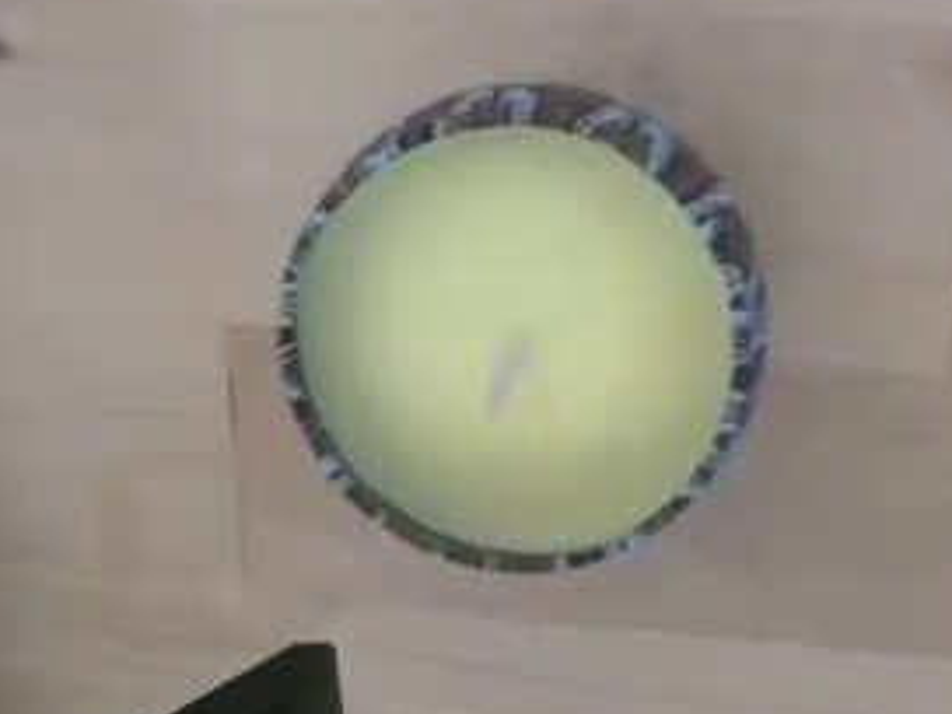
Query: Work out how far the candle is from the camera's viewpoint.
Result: around 5.4 in
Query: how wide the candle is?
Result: around 2.4 in
